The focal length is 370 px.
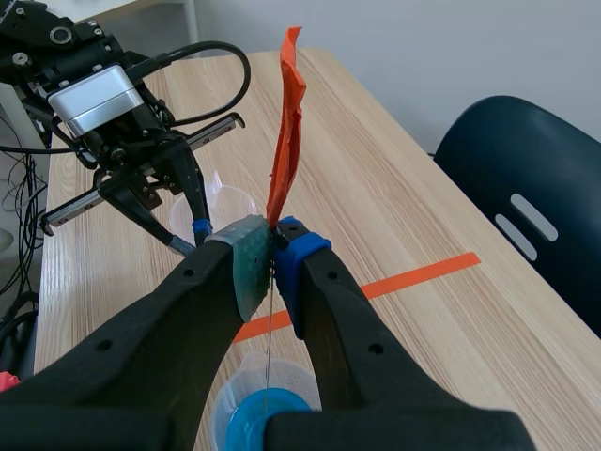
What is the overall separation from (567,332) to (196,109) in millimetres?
681

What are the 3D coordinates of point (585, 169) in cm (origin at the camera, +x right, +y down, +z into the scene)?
(43.5, -8.5, 56.6)

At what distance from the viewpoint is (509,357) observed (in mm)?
408

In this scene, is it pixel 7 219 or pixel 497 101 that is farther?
pixel 7 219

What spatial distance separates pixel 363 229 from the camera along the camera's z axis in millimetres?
523

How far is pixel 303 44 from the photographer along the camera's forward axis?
108.6 cm

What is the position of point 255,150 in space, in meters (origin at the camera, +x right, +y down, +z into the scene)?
(-0.086, -0.124, 0.627)

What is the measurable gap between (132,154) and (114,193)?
0.032 meters

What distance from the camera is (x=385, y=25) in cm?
94.2

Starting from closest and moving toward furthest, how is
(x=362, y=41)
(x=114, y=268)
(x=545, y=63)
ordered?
(x=114, y=268), (x=545, y=63), (x=362, y=41)

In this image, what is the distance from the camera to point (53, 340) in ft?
1.288

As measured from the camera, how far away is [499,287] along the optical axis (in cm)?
47.0

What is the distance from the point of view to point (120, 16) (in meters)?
0.955

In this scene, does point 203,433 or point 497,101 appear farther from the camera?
point 497,101

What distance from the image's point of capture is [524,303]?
455 millimetres

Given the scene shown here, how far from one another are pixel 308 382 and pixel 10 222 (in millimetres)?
1291

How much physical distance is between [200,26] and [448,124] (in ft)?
2.854
